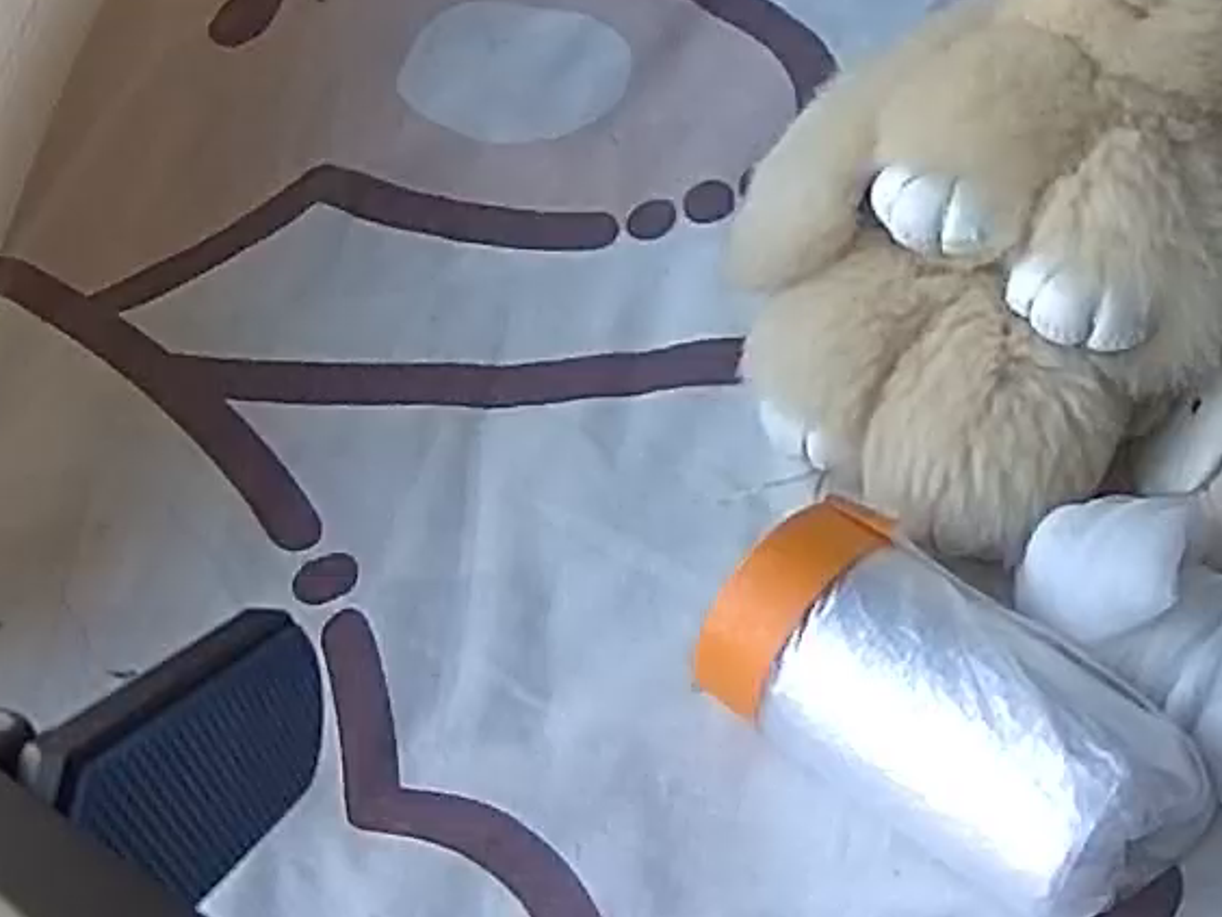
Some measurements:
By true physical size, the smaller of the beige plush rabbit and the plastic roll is the plastic roll.
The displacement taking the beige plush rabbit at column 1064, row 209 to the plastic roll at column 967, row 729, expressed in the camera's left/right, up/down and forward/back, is 2.0cm to the left, 9.0cm down and 2.8cm back.
